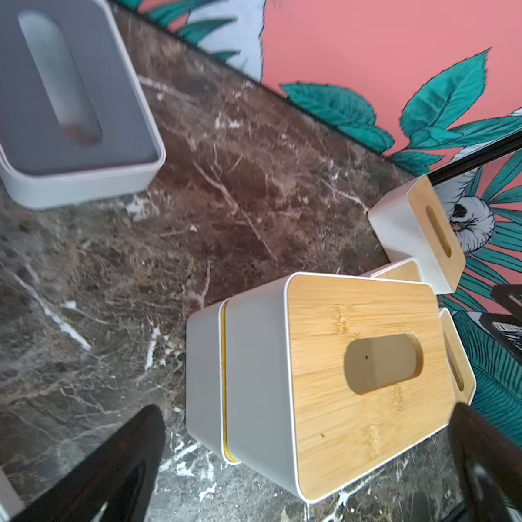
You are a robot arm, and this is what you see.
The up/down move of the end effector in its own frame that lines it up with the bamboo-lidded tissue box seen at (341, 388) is 82 millimetres down.
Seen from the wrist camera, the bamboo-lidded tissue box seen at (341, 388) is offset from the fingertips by 26 millimetres to the right.
